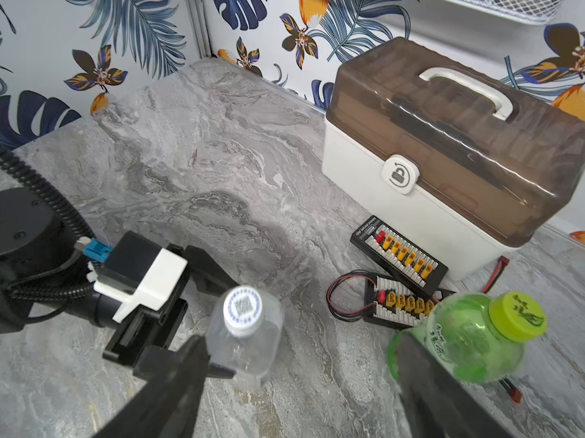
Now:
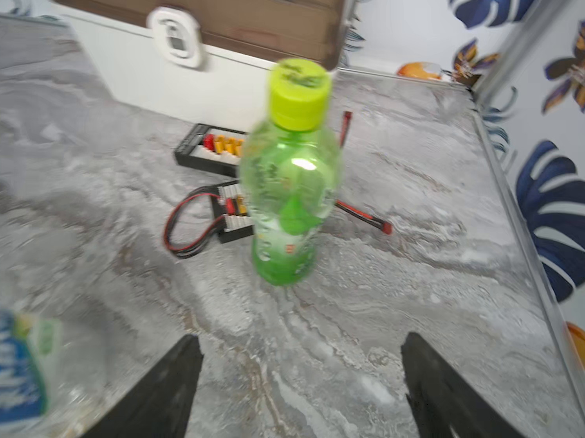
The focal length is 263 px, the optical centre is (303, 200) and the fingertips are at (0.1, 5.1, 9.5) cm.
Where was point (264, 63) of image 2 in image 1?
[457, 215]
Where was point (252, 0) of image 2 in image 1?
[466, 173]
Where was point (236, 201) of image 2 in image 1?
[387, 295]
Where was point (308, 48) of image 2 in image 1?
[501, 222]
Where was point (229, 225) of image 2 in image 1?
[377, 312]
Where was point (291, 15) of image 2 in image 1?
[496, 196]
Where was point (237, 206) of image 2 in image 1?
[386, 298]
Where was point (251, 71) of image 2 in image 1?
[442, 213]
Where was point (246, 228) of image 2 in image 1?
[387, 321]
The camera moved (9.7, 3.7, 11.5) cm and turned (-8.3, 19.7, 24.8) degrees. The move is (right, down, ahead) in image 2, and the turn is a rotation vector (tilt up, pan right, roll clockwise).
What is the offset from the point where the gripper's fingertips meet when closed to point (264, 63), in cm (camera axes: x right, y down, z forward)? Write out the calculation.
In image 1: (457, 215)
Lens distortion: small
Without the rotation = (457, 215) rotated by (8.3, -19.7, -24.8) degrees = (342, 137)
Shift in x = 342 − 264 = 78 px
Pixels from centre = 342 − 303 = 39 px
Depth = (focal length × move right − pixels from centre × move ahead) ÷ shift = (263 × 9.7 − 39 × 11.5) ÷ 78 = (2551.1 − 448.5) ÷ 78 = 2102.6 ÷ 78 = 27.0 cm
Right of the camera ≈ -3.9 cm
Down from the camera ≈ -13.0 cm
From the fingertips = (right, down, depth) − fingertips = (-3.9, -13.0, 27.0) − (0.1, 5.1, 9.5) = (-4.0, -18.1, 17.5) cm
Is that point where the fingertips would close? no
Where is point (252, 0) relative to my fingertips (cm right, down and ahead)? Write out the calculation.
In image 1: (466, 173)
Lens distortion: small, but non-square pixels can throw off triangulation
Estimated depth ≈ 23.9 cm
Right of the camera ≈ -4.6 cm
Down from the camera ≈ -16.9 cm
From the fingertips = (right, down, depth) − fingertips = (-4.6, -16.9, 23.9) − (0.1, 5.1, 9.5) = (-4.7, -22.0, 14.4) cm
Is that point where the fingertips would close? no
